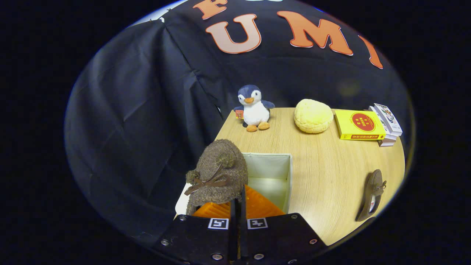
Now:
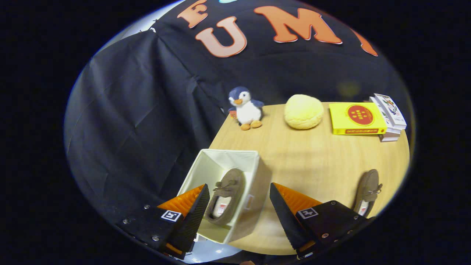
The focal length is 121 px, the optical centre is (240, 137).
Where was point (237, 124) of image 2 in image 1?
[241, 125]
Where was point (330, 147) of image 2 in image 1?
[339, 150]
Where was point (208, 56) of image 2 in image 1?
[214, 51]
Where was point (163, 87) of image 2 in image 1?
[160, 78]
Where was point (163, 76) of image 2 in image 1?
[162, 67]
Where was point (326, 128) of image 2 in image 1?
[334, 133]
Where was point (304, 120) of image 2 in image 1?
[316, 125]
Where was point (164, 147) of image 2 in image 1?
[154, 146]
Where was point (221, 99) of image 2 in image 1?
[220, 98]
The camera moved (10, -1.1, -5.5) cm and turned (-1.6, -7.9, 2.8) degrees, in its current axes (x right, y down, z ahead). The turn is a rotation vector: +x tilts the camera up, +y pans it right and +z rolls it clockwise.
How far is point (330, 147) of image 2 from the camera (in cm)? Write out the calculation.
Match in image 1: (339, 150)
Lens distortion: too large to triangulate
Estimated depth ~ 34.5 cm
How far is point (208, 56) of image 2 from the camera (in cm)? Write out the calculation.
Match in image 1: (214, 51)
Lens distortion: too large to triangulate
Estimated depth ~ 62.3 cm
